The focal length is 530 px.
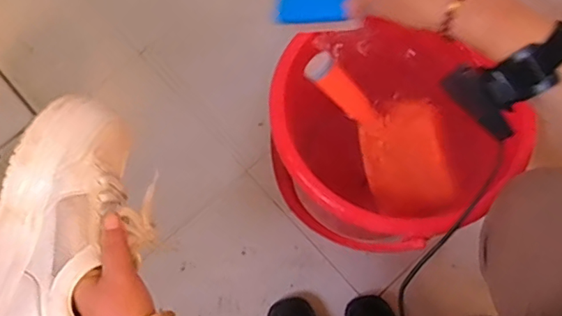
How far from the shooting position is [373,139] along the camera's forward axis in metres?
0.665

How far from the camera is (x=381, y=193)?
664 millimetres

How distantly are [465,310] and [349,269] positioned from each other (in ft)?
0.653

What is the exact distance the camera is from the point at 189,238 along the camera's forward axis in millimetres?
885

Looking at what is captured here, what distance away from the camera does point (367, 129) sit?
0.664m

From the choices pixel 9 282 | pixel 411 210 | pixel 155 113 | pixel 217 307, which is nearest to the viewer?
pixel 9 282

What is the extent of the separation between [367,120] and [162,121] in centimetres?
42.8

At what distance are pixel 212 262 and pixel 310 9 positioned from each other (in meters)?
0.494

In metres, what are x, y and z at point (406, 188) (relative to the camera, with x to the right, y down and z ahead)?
(0.158, 0.038, 0.665)

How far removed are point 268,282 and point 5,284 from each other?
488 mm

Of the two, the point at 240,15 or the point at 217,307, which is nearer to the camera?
the point at 217,307

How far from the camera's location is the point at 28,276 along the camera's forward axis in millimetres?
428

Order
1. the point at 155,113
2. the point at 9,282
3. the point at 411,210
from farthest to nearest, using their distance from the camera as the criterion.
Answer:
the point at 155,113
the point at 411,210
the point at 9,282

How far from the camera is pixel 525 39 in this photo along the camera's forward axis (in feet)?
1.285

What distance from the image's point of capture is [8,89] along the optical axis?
95.9cm

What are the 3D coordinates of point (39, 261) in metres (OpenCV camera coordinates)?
(-0.199, 0.085, 0.433)

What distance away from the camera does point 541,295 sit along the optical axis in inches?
19.23

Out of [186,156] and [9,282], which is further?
[186,156]

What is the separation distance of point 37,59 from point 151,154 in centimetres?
29.0

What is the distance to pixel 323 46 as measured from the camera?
66.1 cm

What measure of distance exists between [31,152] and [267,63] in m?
0.588

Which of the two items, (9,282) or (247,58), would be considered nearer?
(9,282)

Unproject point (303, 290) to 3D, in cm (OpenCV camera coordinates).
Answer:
(3.7, 21.7, 85.9)
